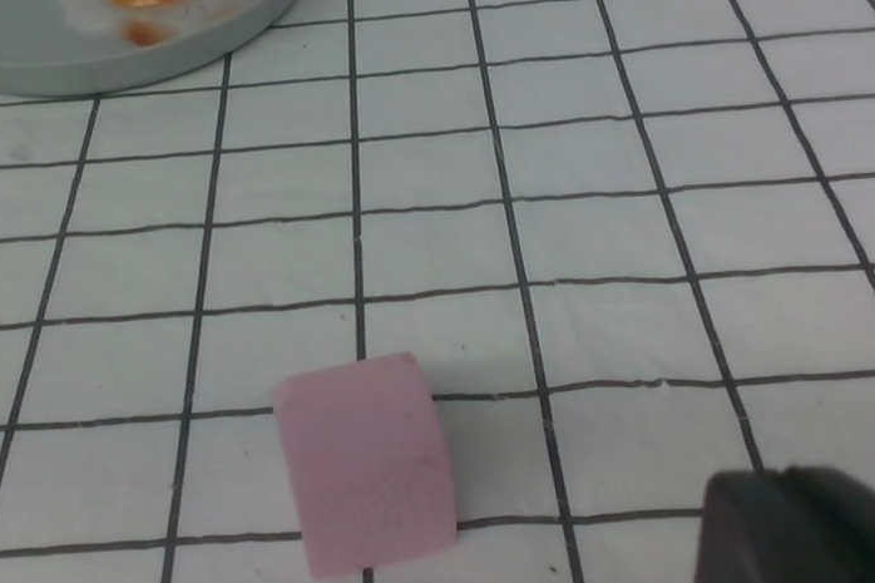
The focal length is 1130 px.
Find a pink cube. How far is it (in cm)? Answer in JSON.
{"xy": [356, 409], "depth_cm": 25.9}
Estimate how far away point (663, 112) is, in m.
0.385
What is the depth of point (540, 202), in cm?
35.8
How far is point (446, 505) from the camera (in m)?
0.258
